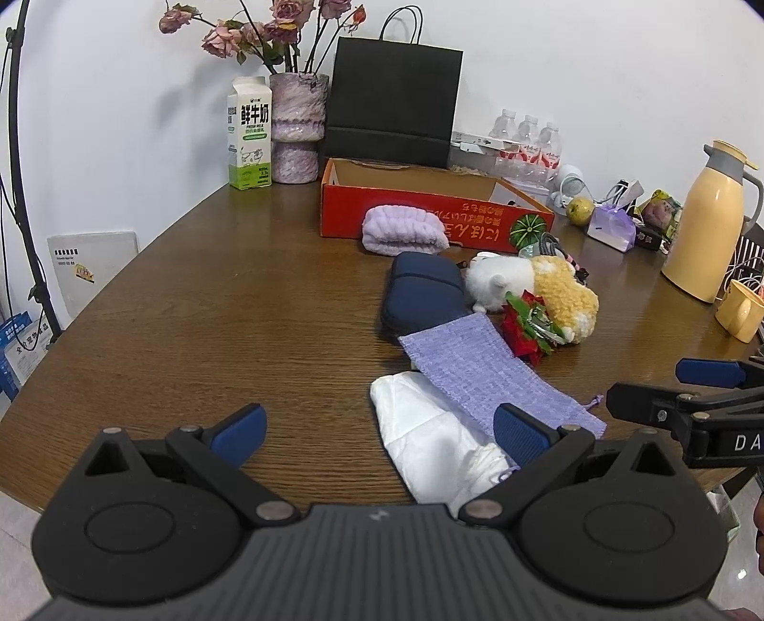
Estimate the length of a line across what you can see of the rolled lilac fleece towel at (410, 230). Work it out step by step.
Real size ≈ 10.1 cm
Edge pixels: (361, 230), (444, 230)
Size in the image = 444 - 361 = 83 px
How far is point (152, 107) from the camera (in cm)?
64.5
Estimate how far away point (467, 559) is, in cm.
4.6
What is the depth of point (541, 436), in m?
0.10
